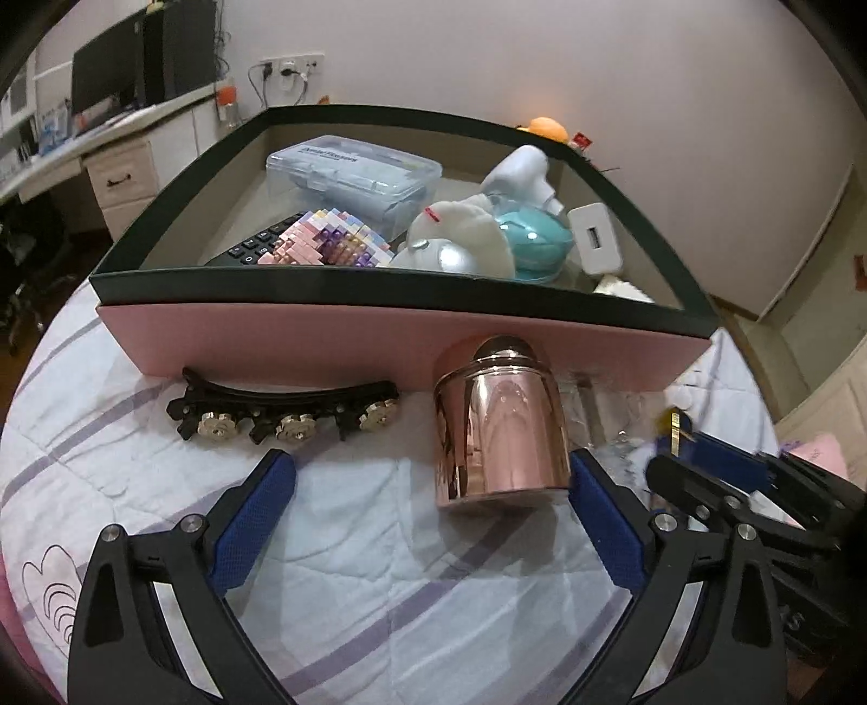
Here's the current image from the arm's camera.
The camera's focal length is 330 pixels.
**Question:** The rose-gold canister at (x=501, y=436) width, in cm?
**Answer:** 4.1

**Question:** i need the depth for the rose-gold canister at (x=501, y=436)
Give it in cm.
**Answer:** 9.3

